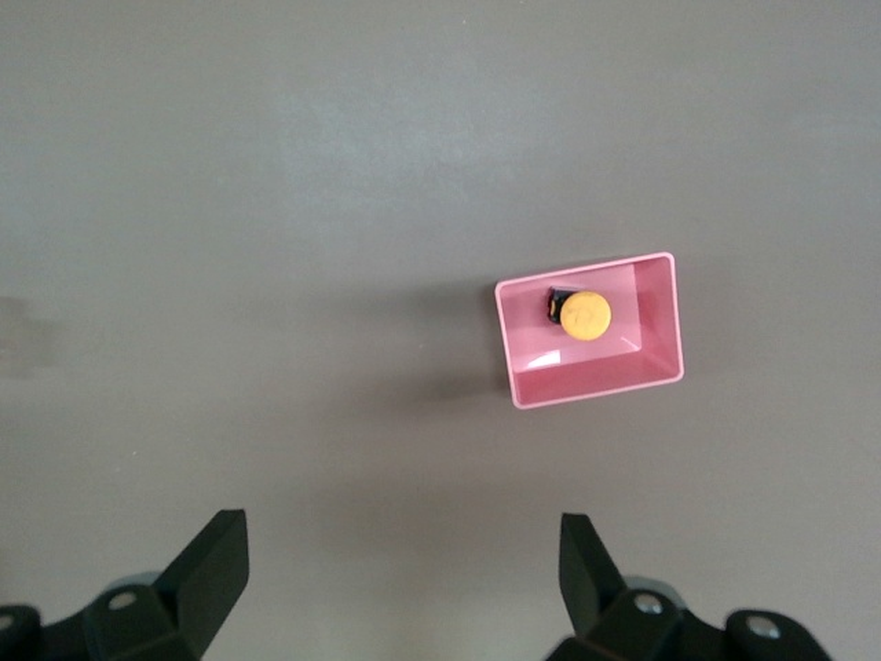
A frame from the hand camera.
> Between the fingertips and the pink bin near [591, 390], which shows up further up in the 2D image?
The pink bin near [591, 390] is further up in the 2D image.
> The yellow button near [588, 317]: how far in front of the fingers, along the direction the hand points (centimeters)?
Something like 25.6cm.
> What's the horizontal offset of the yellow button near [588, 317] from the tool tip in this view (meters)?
Close to 0.126m to the right.
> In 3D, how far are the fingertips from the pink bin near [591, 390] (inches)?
Something like 12.4in.
